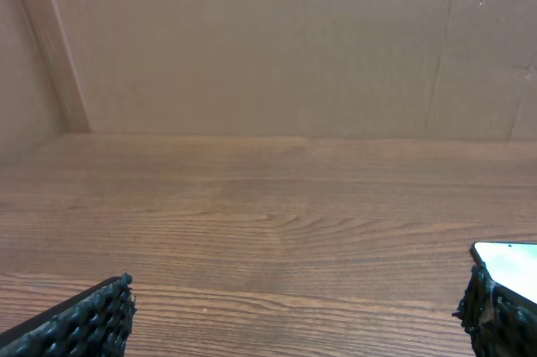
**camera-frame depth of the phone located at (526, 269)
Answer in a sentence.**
The camera depth at the phone located at (526, 269) is 30.9 centimeters.

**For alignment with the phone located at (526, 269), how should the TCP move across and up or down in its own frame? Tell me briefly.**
The gripper should go 22.8 centimeters right and 14.0 centimeters down.

